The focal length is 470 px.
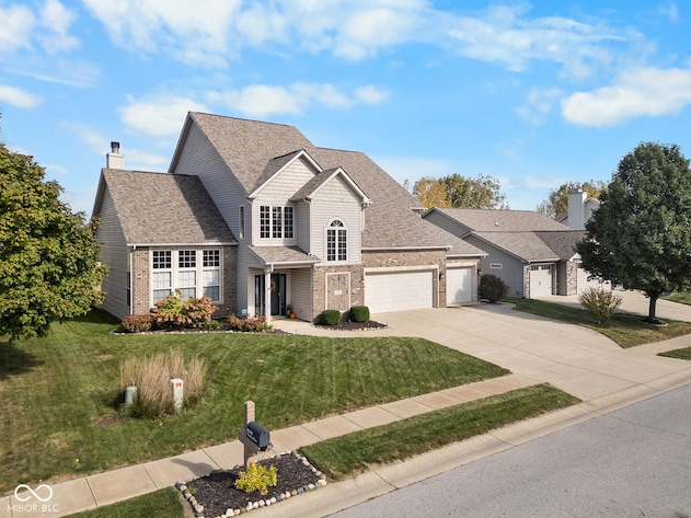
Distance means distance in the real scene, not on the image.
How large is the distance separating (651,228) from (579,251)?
13.2ft

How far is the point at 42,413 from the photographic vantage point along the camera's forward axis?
10.1 m

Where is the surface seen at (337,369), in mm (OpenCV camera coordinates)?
(-229, 3278, 13957)

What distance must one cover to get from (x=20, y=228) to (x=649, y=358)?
2042 cm

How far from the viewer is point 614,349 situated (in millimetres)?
18798

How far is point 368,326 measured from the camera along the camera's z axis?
2116 cm

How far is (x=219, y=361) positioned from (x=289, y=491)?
22.8 ft

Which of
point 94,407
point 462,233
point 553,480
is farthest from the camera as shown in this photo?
point 462,233

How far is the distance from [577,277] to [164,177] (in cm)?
2867

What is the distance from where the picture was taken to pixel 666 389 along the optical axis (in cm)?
1381

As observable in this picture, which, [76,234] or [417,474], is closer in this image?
[417,474]

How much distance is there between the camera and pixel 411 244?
25757 millimetres

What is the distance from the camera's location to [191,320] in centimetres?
1878

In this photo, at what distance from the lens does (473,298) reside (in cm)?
2910

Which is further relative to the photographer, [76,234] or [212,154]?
[212,154]

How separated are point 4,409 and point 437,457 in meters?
9.19

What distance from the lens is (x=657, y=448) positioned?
9526 millimetres

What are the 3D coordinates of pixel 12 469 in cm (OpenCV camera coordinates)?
(-564, 356, 796)

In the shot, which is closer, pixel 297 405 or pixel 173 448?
pixel 173 448

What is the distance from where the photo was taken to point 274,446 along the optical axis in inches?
367

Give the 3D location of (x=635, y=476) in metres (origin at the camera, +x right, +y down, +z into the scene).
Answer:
(5.12, 3.85, 8.31)

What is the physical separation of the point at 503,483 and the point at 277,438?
4.40 m

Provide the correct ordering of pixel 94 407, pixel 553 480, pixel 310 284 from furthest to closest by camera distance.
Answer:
pixel 310 284
pixel 94 407
pixel 553 480
